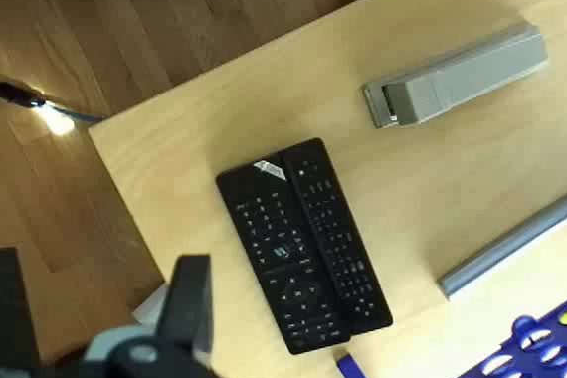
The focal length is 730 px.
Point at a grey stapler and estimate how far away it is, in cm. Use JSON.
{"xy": [417, 94], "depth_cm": 50.9}
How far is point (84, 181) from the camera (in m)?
1.29
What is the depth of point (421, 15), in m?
0.56
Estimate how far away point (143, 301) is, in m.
1.34
